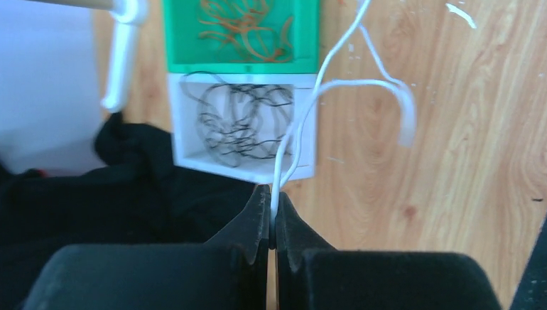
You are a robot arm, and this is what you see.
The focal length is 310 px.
Find a white bin and give the pixel.
column 176, row 116

